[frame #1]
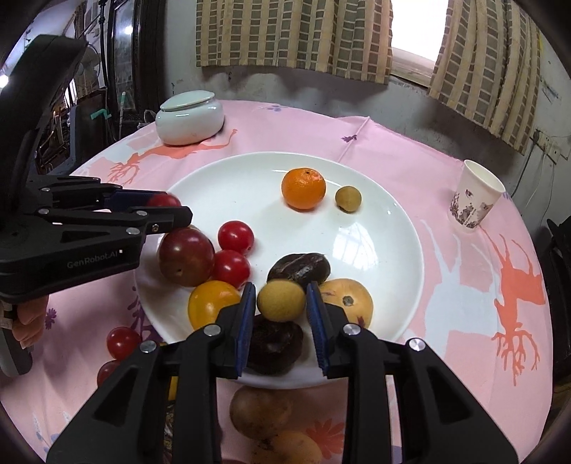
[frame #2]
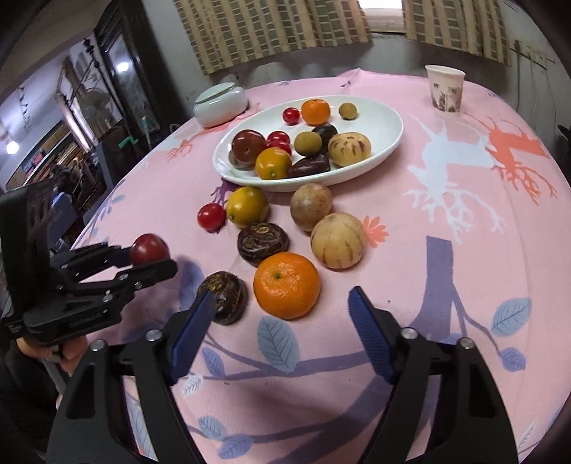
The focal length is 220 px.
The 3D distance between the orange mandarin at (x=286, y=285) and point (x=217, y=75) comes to 55.0 inches.
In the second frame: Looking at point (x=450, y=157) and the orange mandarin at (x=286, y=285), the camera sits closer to the orange mandarin at (x=286, y=285).
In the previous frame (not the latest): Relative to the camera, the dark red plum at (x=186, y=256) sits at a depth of 4.9 inches.
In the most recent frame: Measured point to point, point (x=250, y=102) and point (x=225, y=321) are 20.8 inches apart.
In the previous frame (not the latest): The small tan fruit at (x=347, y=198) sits 8.9 inches from the camera.
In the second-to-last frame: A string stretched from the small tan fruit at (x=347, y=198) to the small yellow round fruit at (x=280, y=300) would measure 5.9 inches.
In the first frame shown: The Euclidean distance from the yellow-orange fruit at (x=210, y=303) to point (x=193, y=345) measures 2.2 inches.
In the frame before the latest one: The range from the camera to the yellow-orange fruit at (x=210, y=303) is 4.8 inches.
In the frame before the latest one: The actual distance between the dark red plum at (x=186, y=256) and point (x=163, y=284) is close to 2.1 inches.
